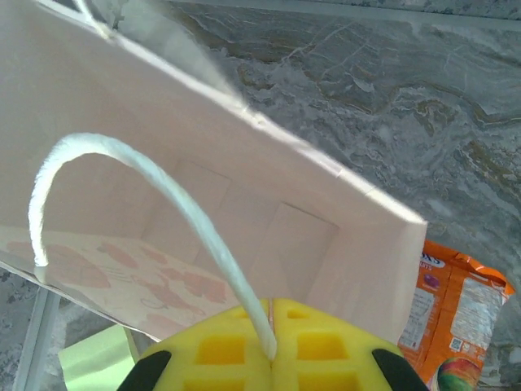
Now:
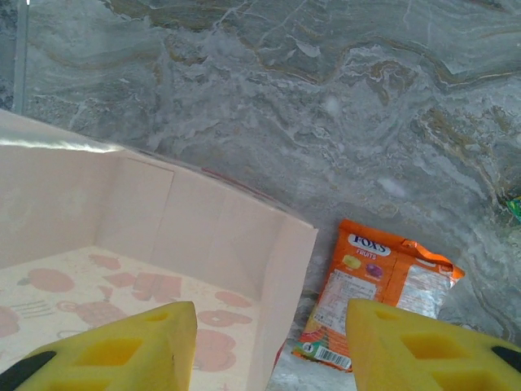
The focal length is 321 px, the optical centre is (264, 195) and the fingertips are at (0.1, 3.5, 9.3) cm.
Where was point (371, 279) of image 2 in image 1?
[429, 289]
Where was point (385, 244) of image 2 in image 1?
[438, 257]
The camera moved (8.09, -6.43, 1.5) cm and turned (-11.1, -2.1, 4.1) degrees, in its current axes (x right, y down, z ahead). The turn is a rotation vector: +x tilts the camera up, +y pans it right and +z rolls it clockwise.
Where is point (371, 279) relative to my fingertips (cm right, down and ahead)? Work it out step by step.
Same point in image 1: (429, 289)
Lens distortion: small
Without the rotation = (429, 289) rotated by (11.1, 2.1, -4.1) degrees = (442, 213)
Disparity in x = 442 - 371 = 71 px
Pixels from centre = 442 - 264 = 178 px
Depth = (focal length * move right - pixels from centre * move ahead) / disparity = (321 * 8.09 - 178 * 1.5) / 71 = (2596.89 - 267) / 71 = 2329.89 / 71 = 32.8 cm
Right of the camera = (x - centre x) * depth / focal length = (371 - 264) * 32.8 / 321 = 10.9 cm
Down from the camera = (y - centre y) * depth / focal length = (279 - 195) * 32.8 / 321 = 8.6 cm
Offset = (right, down, depth) - fingertips = (10.9, 8.6, 32.8) - (0.1, 3.5, 9.3) = (10.8, 5.1, 23.5) cm
Between the fingers? no
